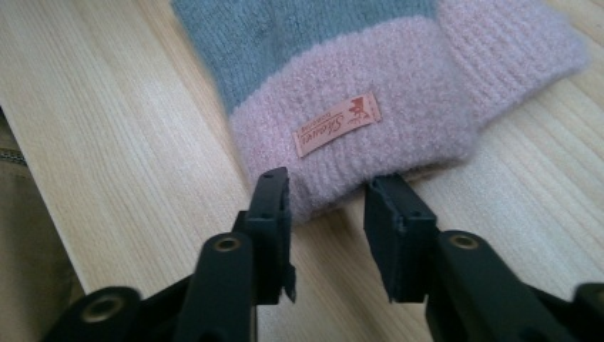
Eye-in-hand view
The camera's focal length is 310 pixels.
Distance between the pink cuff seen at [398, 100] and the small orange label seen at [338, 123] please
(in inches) 0.8 inches
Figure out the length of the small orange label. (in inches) 1.2 inches
